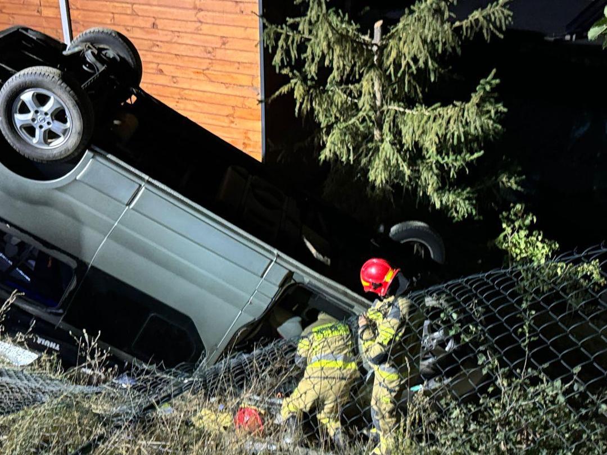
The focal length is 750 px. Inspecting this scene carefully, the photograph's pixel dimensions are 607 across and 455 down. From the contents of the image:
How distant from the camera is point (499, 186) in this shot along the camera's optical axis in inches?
260

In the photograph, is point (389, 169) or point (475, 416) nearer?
point (475, 416)

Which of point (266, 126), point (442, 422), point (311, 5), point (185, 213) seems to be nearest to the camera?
point (442, 422)

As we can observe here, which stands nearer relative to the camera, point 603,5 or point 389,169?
point 389,169

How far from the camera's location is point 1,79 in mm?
4668

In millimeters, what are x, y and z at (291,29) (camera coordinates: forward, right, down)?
(7281, -113, -1917)

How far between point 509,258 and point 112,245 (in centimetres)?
360

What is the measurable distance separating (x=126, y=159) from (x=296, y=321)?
60.8 inches

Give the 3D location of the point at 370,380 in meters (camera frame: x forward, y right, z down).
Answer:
(4.76, 0.42, 0.96)

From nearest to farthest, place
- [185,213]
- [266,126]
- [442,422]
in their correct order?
[442,422] < [185,213] < [266,126]

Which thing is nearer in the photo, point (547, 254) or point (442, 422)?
point (442, 422)

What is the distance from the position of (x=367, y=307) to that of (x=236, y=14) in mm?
4146

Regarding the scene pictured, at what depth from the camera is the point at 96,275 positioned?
4809 millimetres

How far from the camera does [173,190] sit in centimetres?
460

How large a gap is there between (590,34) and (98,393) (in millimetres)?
3192

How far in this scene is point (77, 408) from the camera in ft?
12.6

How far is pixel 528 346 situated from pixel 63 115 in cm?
350

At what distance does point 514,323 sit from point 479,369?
152 centimetres

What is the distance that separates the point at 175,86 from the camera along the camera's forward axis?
8.43 m

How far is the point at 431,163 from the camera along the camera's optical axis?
250 inches

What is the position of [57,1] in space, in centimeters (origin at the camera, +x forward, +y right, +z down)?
(844, -278, -255)

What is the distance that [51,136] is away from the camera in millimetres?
4508

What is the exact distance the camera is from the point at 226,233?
15.2 feet
